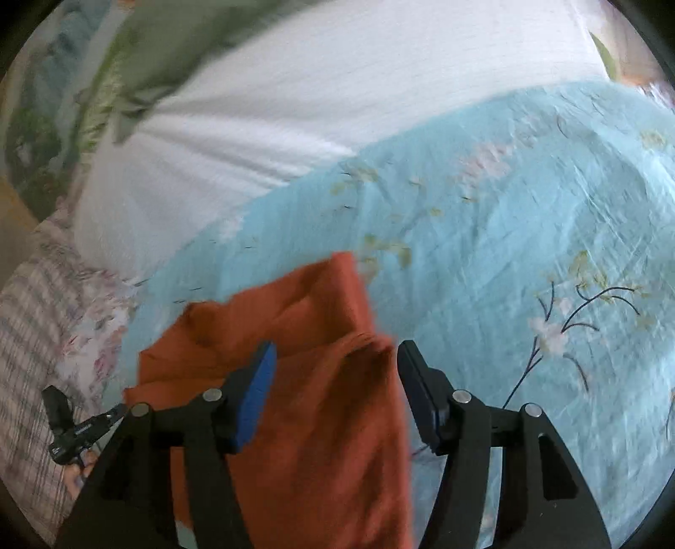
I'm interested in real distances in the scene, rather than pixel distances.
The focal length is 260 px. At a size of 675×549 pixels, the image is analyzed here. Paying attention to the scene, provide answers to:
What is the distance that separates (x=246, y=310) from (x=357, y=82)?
328 millimetres

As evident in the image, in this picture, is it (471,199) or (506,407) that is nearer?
(506,407)

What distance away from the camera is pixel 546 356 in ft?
0.343

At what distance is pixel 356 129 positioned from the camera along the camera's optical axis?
330 millimetres

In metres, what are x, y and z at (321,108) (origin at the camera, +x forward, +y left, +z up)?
(0.313, 0.018, 0.242)

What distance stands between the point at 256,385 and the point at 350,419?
81 millimetres

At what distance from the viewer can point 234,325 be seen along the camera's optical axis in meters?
0.259

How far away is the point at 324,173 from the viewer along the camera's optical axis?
36.1cm

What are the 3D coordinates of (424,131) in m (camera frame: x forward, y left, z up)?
(0.286, -0.119, 0.193)

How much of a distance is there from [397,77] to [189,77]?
1.053 feet

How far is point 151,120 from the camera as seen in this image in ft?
0.985

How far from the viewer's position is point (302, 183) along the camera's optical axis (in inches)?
14.91

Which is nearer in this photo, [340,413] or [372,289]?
[340,413]

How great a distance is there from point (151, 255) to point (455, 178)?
2.140ft

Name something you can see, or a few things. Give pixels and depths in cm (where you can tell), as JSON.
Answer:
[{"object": "white striped blanket", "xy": [338, 93], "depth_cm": 29.7}, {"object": "light-blue floral bedspread", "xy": [527, 220], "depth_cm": 15.0}, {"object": "rust-orange garment", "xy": [304, 380]}]

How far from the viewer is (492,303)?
0.143 meters

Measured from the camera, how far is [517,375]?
11.1 cm

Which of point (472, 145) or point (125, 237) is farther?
point (125, 237)
